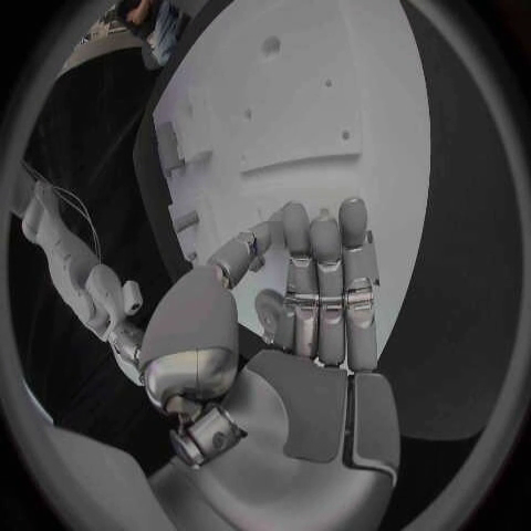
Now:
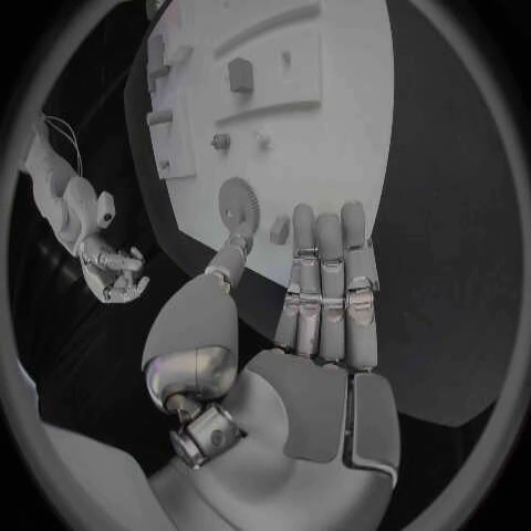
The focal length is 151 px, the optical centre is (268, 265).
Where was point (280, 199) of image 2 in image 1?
hidden
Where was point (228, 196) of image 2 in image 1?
[266, 306]
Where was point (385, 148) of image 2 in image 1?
[401, 292]
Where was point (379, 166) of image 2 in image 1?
[395, 304]
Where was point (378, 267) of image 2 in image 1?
[389, 355]
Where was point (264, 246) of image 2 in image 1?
hidden
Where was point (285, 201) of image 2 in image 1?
hidden
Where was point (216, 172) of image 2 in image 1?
[250, 278]
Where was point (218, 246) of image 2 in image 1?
[251, 326]
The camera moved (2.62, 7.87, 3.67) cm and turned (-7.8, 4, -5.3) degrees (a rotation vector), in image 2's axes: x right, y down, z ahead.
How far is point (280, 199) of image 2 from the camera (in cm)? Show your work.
Same point in image 1: hidden, so can't triangulate
Depth ≈ 14.0 cm
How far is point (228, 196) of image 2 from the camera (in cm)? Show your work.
Same point in image 1: (266, 306)
Lens distortion: too large to triangulate
Depth ≈ 16.1 cm
